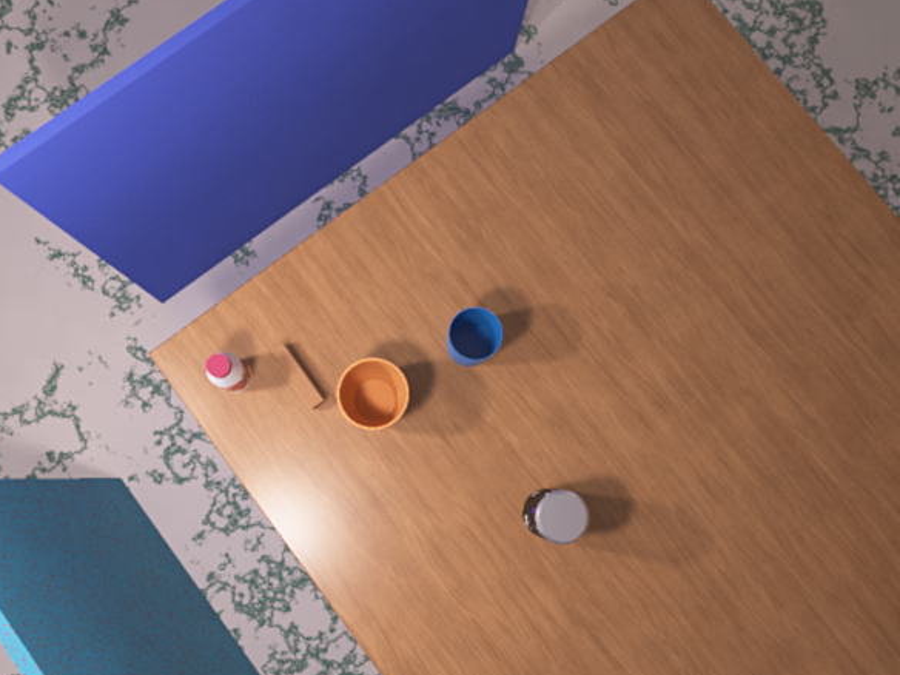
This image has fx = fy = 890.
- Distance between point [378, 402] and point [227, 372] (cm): 22.4
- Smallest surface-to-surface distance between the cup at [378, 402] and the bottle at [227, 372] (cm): 12.7
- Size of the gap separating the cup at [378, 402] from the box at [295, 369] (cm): 2.9
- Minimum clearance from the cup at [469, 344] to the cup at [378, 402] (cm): 7.3
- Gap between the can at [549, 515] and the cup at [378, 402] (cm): 20.2
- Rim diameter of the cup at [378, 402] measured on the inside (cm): 8.6
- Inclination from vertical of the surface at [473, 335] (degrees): 89
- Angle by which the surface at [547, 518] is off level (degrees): 2
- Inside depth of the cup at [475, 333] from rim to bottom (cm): 9.4
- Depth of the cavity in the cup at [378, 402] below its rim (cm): 9.6
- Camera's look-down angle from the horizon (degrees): 80
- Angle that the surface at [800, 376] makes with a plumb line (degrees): 90
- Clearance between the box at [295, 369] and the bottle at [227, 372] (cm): 3.8
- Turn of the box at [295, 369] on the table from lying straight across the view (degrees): 54
